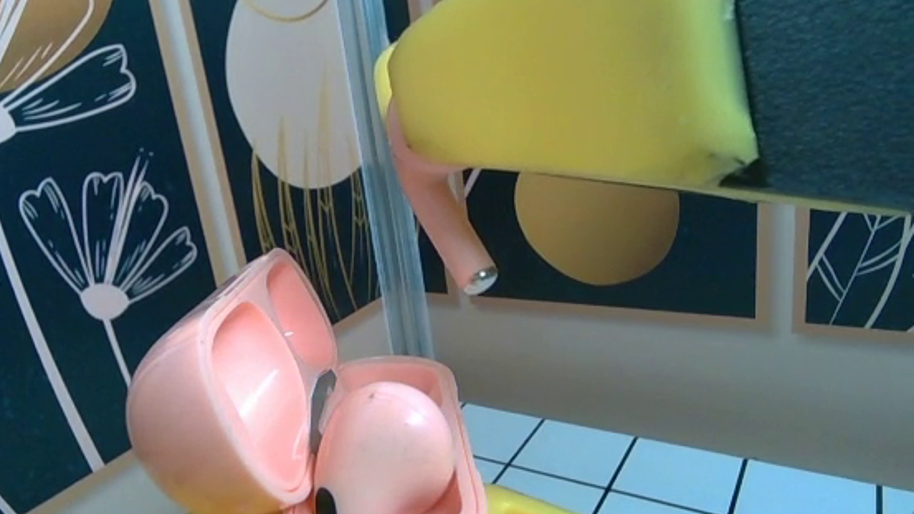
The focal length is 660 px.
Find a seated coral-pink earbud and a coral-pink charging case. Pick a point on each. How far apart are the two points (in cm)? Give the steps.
Seated coral-pink earbud: at (387, 452), depth ≈ 6.6 cm
Coral-pink charging case: at (222, 390), depth ≈ 6.1 cm
Difference in the image plane ≈ 1.7 cm
Depth difference = 6.6 - 6.1 = 0.5 cm
Straight-line distance = √(difference in the image plane² + depth difference²) = √(1.7² + 0.5²) = 1.8 cm
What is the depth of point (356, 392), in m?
0.072
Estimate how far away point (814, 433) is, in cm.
63.4
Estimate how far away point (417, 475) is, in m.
0.066
